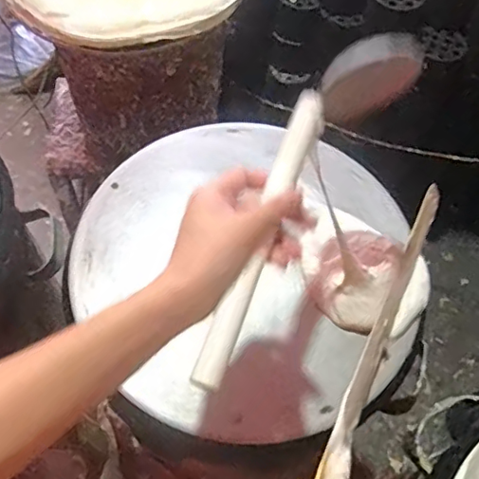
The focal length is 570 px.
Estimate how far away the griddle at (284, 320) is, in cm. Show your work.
Edge pixels: (66, 289), (428, 289)
Physical size ≈ 39.3 cm
Apparent size = 428 - 66 = 362 px
Depth = focal length × physical size / apparent size = 570 × 39.3 / 362 = 61.9 cm
